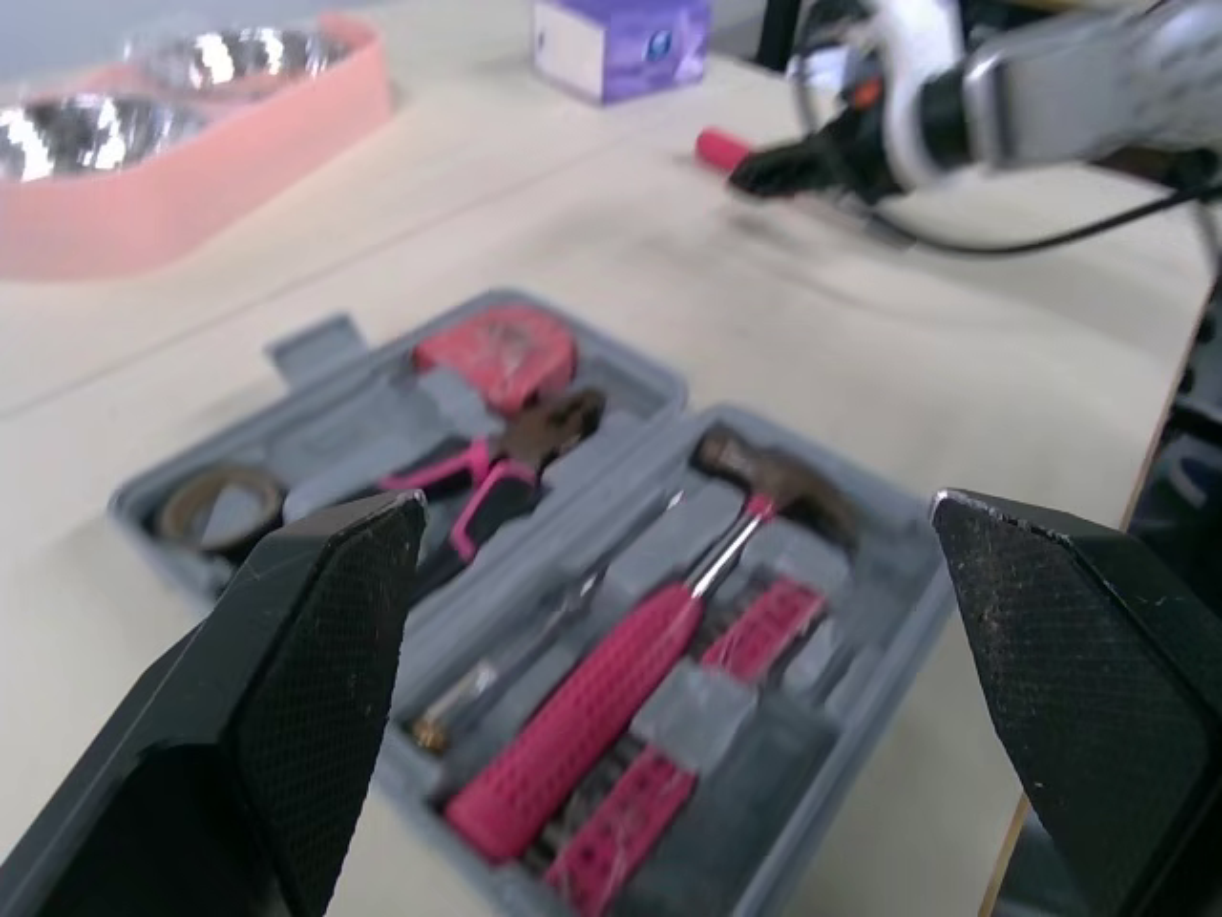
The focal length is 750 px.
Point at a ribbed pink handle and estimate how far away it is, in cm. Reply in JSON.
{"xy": [516, 793], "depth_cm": 19.4}
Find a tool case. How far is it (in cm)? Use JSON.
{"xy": [770, 746], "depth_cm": 21.3}
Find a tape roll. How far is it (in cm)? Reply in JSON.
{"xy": [218, 514], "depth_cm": 26.0}
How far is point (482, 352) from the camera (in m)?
0.325
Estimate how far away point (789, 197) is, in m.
0.443
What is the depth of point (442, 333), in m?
0.334
